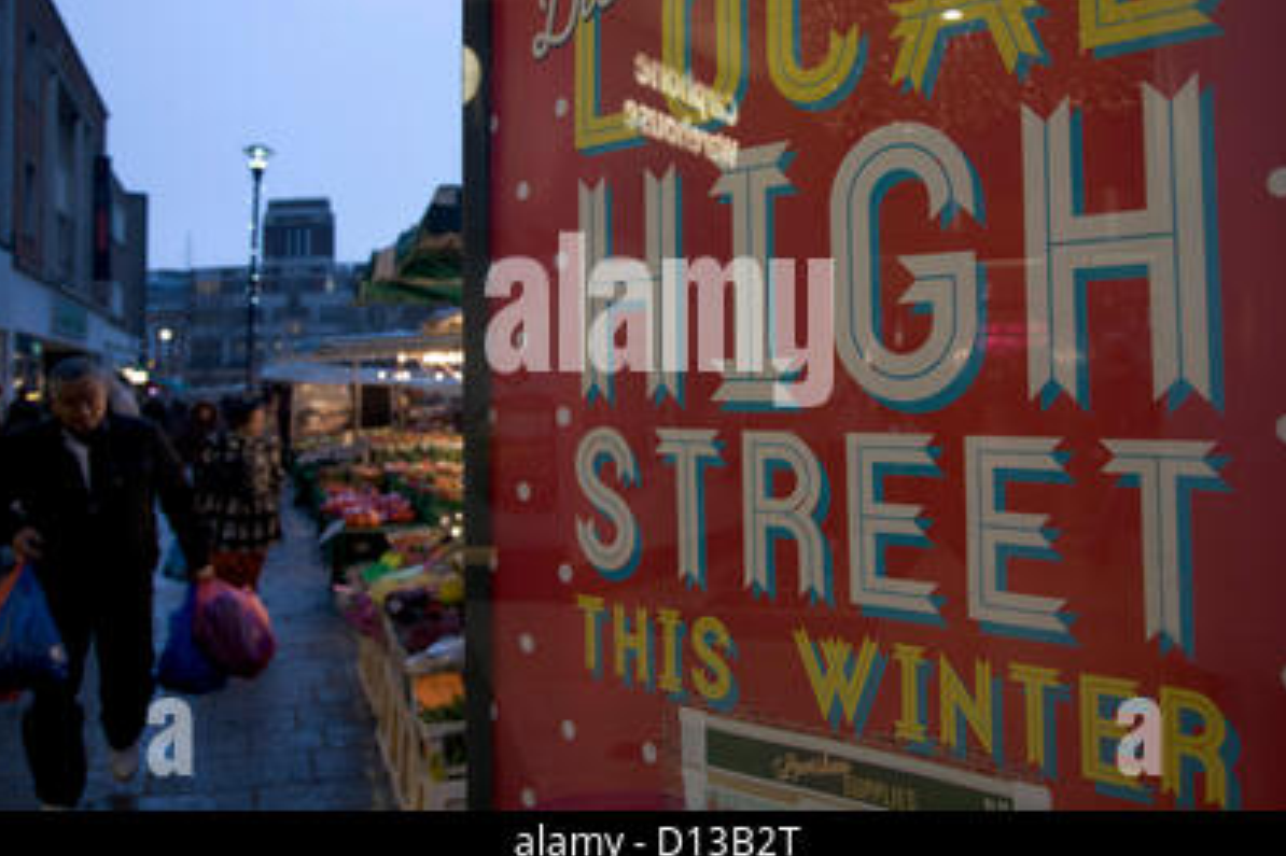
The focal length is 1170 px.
Query: What's the distance from my viewpoint to the man's dark trousers at [121, 676]?
Result: Approx. 15.2 feet.
Query: What depth would a depth sensor at the camera report for the man walking at [92, 563]?
Result: Approx. 14.8 feet.
Query: Estimate the distance between the camera and pixel [515, 146].
Result: Approx. 9.6 feet.
Query: What's the depth of the blue plastic shopping bag at [21, 641] in this frame?
Result: Approx. 13.9 feet.
Query: I want to know how far pixel [983, 534] is from the man walking at [92, 563].
Result: Approx. 11.8 feet.
Query: Which one is closer up, pixel [706, 702] or pixel [1255, 308]?
Result: Pixel [1255, 308].
Query: How much distance separates the camera from pixel [983, 534]?
Result: Approx. 7.7 feet.
Query: distance from the man's dark trousers at [121, 676] to pixel [1255, 308]?
Result: Approx. 14.1 feet.
